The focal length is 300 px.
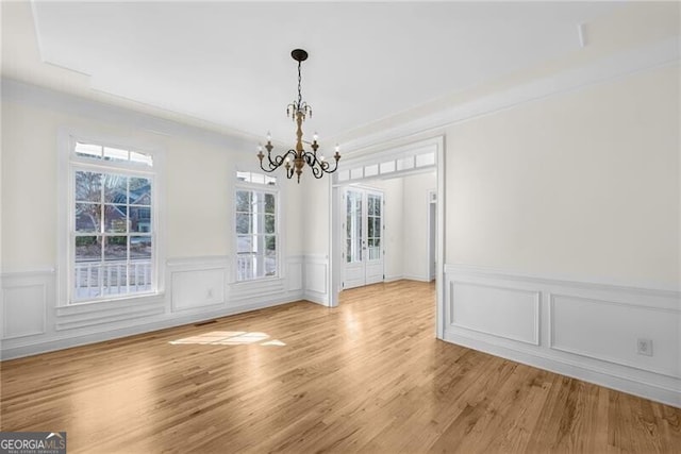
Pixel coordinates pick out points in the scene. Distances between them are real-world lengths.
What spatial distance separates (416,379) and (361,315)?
2107mm

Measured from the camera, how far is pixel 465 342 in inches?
139

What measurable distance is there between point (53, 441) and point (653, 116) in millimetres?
4925

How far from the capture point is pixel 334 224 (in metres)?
5.40

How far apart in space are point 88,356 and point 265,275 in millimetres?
2558

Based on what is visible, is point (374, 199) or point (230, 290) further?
point (374, 199)

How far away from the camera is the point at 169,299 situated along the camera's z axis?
4.19m

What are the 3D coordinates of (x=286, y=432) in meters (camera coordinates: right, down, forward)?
(-0.36, 1.37, 2.02)

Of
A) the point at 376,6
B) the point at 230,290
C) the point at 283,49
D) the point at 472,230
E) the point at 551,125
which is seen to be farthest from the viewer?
the point at 230,290

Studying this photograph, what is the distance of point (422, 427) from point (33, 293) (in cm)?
409

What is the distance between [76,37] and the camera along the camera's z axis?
2.39m

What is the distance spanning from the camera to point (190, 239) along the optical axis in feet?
14.4

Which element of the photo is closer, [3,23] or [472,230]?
[3,23]

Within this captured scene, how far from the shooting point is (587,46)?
2430mm

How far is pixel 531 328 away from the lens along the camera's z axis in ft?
10.00

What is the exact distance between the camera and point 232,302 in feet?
15.9

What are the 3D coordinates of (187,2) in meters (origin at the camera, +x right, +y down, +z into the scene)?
(-1.00, -1.47, 1.99)

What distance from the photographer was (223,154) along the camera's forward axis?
475 centimetres

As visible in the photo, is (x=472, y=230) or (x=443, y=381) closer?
(x=443, y=381)

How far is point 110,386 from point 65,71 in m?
2.98

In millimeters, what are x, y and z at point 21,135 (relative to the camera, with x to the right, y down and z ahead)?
(-3368, -967, 3199)

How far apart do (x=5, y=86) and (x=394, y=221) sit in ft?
23.1

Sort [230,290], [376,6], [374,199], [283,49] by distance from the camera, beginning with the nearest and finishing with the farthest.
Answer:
1. [376,6]
2. [283,49]
3. [230,290]
4. [374,199]
